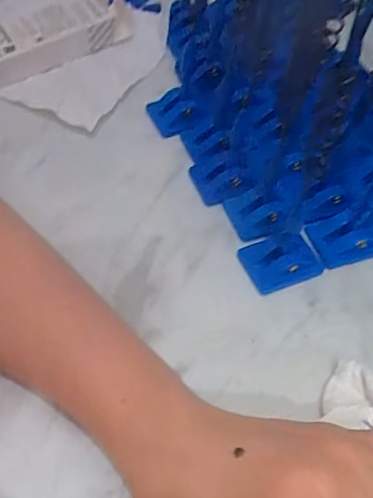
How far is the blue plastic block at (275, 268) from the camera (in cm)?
31.0
